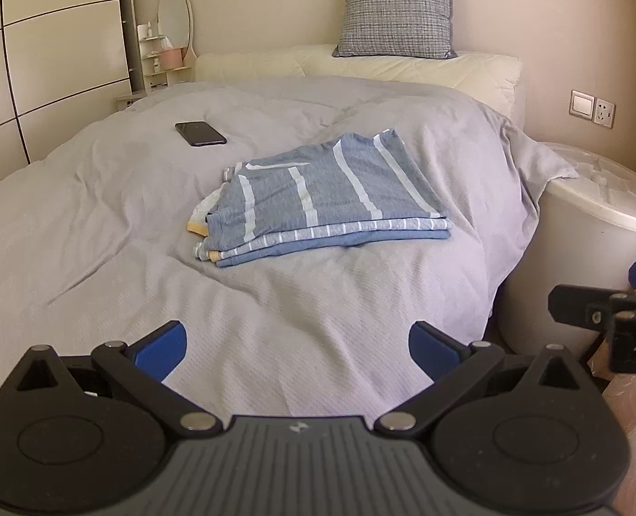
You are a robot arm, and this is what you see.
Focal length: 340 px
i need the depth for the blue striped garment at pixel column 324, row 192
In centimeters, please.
45.4 cm
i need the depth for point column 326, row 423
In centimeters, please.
6.3 cm
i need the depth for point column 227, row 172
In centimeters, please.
56.1 cm
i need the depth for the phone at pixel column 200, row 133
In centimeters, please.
64.9 cm
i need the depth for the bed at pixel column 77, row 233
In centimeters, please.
47.9 cm
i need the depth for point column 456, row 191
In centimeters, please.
50.3 cm
